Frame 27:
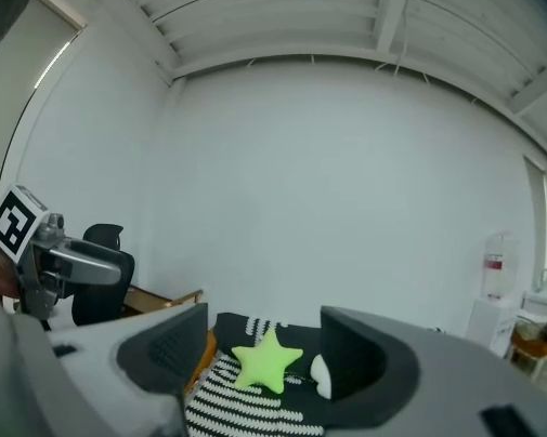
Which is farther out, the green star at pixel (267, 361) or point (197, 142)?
Out of the green star at pixel (267, 361) and point (197, 142), the one further from the camera is point (197, 142).

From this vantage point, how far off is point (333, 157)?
Judging by eye, point (333, 157) is 99.8 cm from the camera.

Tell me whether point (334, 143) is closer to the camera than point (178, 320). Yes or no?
no

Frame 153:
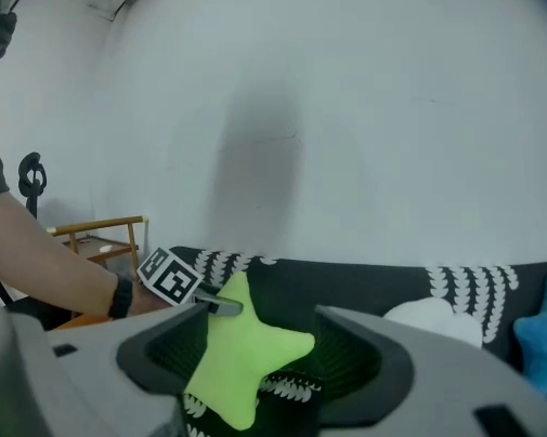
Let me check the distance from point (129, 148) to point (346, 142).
The distance from point (129, 148) to point (346, 142) is 87.2 cm.

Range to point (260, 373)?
Point (260, 373) appears at a camera distance of 23.6 cm.

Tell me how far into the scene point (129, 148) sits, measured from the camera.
The distance from the camera to point (129, 148) is 57.7 cm.

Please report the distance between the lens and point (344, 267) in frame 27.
Point (344, 267) in frame 27 sits 88.8 cm from the camera.

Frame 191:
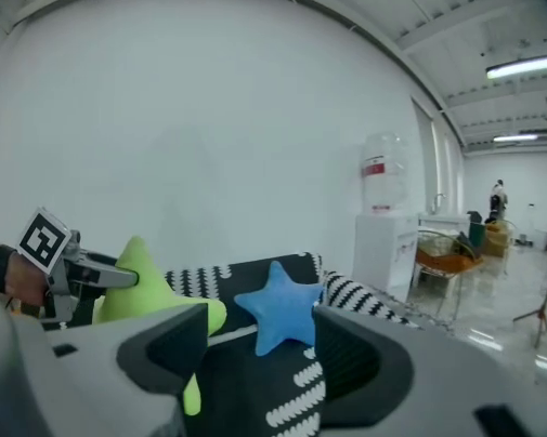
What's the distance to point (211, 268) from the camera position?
Along the camera's viewing axis, point (211, 268) is 63.2 cm out.

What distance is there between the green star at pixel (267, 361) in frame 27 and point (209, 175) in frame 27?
The Euclidean distance from the green star at pixel (267, 361) in frame 27 to point (209, 175) in frame 27 measures 119.1 cm.

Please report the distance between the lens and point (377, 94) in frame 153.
Point (377, 94) in frame 153 sits 28.0 cm from the camera.

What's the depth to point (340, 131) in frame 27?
The camera is separated from point (340, 131) in frame 27 by 101.8 cm.

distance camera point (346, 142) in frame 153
Along the camera's viewing axis, point (346, 142) in frame 153 is 32.2 cm out.

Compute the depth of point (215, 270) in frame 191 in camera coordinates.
The depth of point (215, 270) in frame 191 is 62.8 cm.

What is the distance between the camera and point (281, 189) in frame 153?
Point (281, 189) in frame 153 is at a depth of 38.3 cm.

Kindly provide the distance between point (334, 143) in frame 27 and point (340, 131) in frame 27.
Measured point to point, point (334, 143) in frame 27 and point (340, 131) in frame 27 are 11.2 cm apart.

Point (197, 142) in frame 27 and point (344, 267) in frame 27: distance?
The real-world distance between point (197, 142) in frame 27 and point (344, 267) in frame 27 is approximately 136.2 cm.

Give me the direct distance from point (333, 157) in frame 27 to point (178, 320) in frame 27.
The Euclidean distance from point (333, 157) in frame 27 to point (178, 320) in frame 27 measures 111.8 cm.

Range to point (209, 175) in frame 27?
Looking through the camera, point (209, 175) in frame 27 is about 109.4 cm away.

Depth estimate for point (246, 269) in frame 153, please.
Point (246, 269) in frame 153 has a depth from the camera of 38.6 cm.

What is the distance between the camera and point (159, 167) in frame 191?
Looking through the camera, point (159, 167) in frame 191 is about 56.3 cm away.

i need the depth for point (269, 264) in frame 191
Point (269, 264) in frame 191 sits 72.1 cm from the camera.

